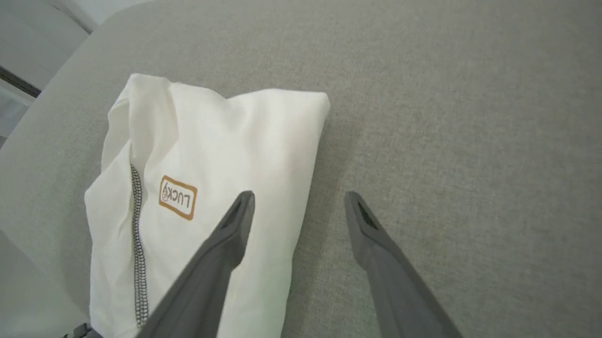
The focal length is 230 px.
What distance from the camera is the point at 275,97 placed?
167 millimetres

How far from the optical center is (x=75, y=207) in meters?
0.242

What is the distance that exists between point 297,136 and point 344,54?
0.131 metres

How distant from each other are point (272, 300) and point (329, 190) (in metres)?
0.082

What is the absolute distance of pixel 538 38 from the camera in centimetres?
19.2

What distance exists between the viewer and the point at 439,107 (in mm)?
180

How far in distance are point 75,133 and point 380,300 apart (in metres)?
0.405

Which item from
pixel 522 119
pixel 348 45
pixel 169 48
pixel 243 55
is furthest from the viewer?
pixel 169 48

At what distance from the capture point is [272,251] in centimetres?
13.8

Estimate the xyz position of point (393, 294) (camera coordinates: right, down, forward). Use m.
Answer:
(0.026, 0.036, 0.065)

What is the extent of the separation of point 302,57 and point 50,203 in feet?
1.098

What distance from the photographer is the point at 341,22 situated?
0.844 feet

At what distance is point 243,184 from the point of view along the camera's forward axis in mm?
146

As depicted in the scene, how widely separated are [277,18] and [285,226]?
0.897 feet

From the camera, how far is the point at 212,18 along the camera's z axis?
1.122 ft

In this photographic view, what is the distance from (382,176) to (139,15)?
0.545 m

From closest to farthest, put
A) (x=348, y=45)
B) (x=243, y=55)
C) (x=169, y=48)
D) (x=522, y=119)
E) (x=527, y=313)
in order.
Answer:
(x=527, y=313) < (x=522, y=119) < (x=348, y=45) < (x=243, y=55) < (x=169, y=48)

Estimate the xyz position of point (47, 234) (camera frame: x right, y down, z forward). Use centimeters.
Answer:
(-28.2, 7.4, 24.7)

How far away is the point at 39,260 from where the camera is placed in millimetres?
243

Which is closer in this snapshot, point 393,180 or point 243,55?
point 393,180

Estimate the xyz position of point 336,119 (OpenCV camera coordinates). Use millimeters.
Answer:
(32, -42, 199)

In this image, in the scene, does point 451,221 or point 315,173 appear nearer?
point 451,221

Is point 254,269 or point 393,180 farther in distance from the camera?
point 393,180
